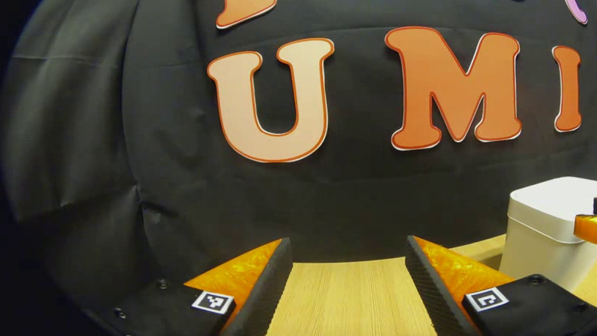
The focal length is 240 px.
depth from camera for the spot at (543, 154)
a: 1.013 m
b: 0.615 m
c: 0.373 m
c: 0.373 m
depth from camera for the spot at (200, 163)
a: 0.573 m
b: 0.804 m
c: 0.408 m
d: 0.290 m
a: 0.573 m
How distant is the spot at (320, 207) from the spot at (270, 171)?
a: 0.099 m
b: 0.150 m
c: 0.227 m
b: 0.150 m
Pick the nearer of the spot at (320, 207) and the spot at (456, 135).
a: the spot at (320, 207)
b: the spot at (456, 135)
b: the spot at (456, 135)
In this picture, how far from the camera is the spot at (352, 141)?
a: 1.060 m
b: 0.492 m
b: 0.492 m
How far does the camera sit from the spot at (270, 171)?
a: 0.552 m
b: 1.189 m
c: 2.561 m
a: 0.552 m
